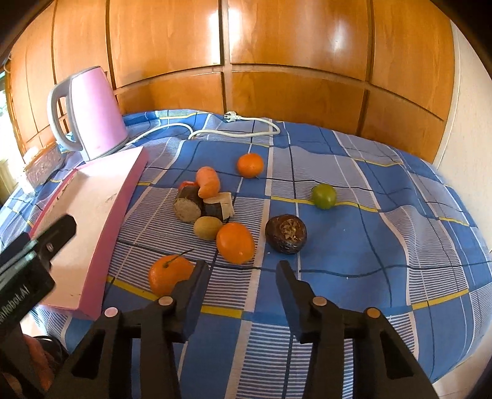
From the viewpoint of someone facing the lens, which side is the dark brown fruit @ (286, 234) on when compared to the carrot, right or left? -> left
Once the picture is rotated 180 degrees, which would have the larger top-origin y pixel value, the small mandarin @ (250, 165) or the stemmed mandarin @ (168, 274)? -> the small mandarin
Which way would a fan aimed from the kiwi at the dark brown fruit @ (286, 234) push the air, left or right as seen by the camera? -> right
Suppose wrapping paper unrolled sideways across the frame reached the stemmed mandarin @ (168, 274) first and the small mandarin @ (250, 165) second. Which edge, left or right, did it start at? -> left
